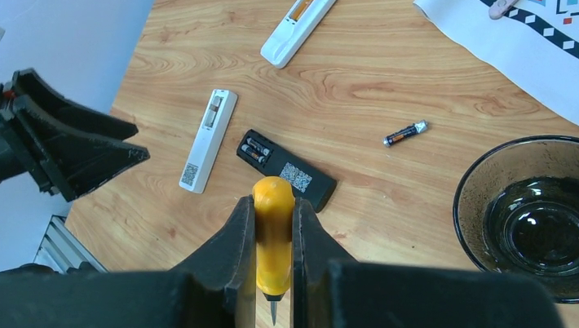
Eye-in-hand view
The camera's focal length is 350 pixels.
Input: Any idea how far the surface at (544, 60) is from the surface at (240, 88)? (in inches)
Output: 13.7
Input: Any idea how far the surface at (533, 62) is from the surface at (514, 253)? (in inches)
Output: 6.1
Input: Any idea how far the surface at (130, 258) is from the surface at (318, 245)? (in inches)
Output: 21.0
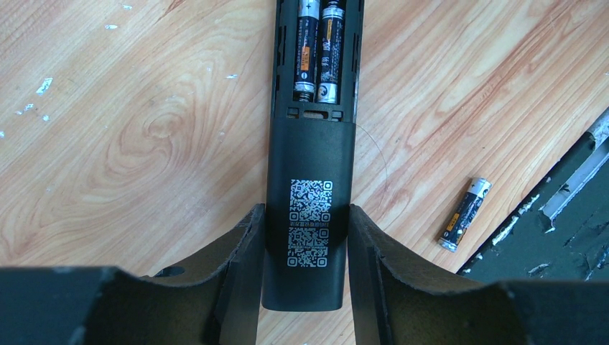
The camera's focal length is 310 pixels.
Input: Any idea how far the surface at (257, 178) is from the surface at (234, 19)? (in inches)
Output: 2.9
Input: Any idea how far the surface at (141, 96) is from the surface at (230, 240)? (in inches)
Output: 3.4
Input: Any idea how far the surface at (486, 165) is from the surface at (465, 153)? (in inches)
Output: 0.6
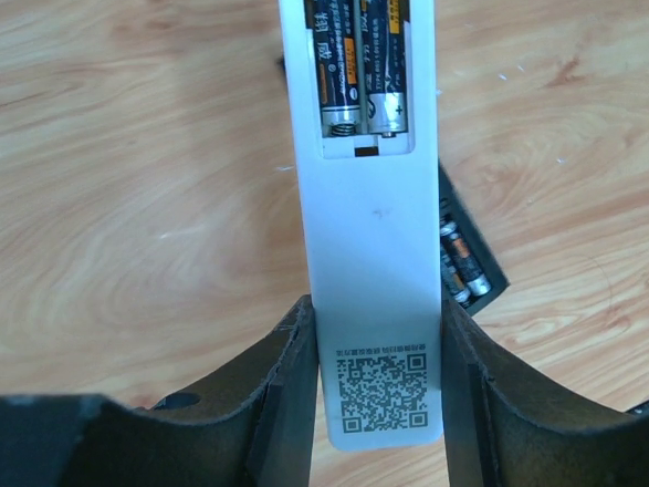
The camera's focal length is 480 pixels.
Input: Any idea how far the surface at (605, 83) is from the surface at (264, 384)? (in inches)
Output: 9.7
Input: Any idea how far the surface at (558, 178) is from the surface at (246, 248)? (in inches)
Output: 6.5
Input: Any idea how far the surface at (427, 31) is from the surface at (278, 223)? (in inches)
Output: 5.3
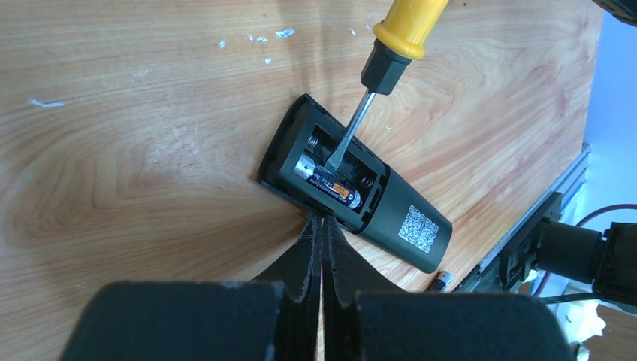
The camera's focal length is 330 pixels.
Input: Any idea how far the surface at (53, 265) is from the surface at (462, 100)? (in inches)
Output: 9.3
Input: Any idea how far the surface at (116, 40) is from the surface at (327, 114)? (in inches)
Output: 3.0
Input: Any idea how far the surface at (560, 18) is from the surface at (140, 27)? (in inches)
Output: 16.5
